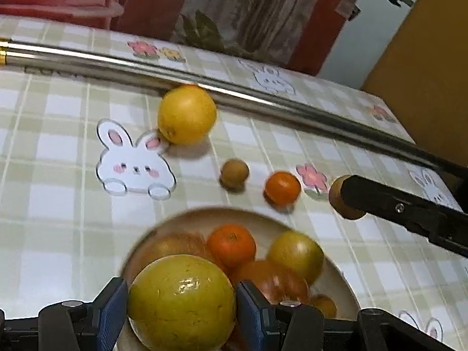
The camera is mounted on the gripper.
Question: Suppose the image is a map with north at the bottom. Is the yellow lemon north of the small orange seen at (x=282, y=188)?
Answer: No.

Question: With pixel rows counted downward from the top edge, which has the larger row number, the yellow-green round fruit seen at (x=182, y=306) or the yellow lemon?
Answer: The yellow-green round fruit.

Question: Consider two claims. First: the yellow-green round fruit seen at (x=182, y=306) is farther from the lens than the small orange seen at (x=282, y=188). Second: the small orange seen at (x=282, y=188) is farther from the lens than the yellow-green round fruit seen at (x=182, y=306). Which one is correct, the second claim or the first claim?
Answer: The second claim.

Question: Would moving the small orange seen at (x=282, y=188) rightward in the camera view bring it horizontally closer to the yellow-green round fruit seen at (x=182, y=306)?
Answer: No.

